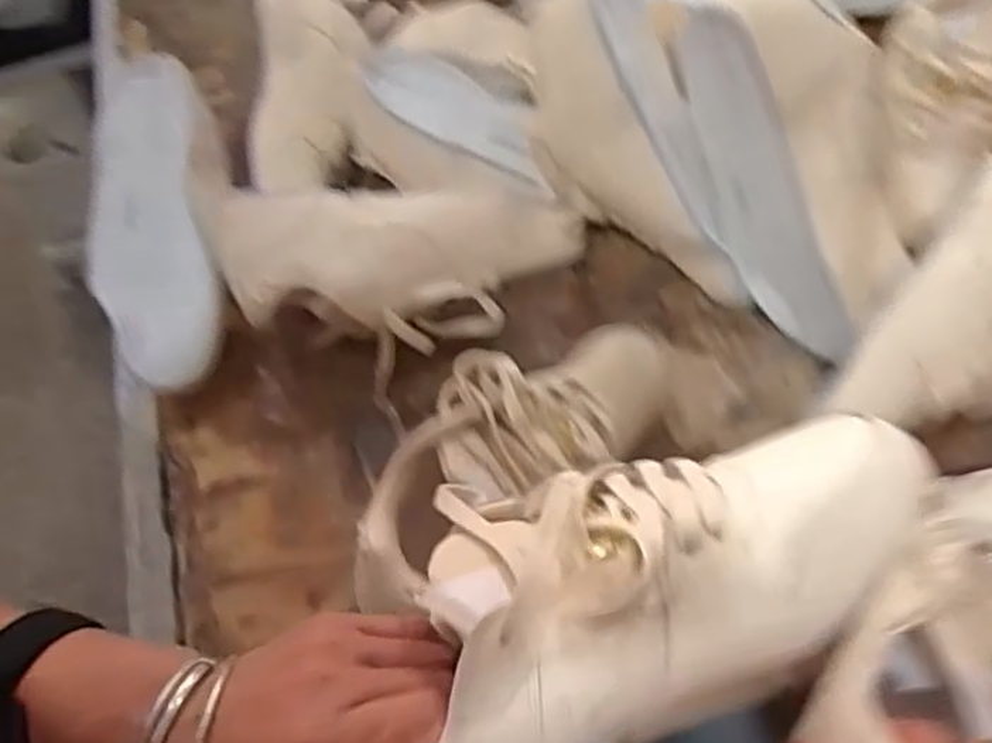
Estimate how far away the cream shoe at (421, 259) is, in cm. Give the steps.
Edges: (218, 250), (582, 250)
Actual size across the view ≈ 24.2 cm
Size in pixels = 582 − 218 = 364 px
Focal length ≈ 820 px
Depth = focal length × actual size ÷ size in pixels = 820 × 24.2 ÷ 364 = 54.5 cm
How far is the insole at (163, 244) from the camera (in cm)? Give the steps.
Edges: (123, 63), (170, 391)
Actual size across the view ≈ 24.2 cm
Size in pixels = √((170 − 123)² + (391 − 63)²) = 331 px
Depth = focal length × actual size ÷ size in pixels = 820 × 24.2 ÷ 331 = 60.0 cm
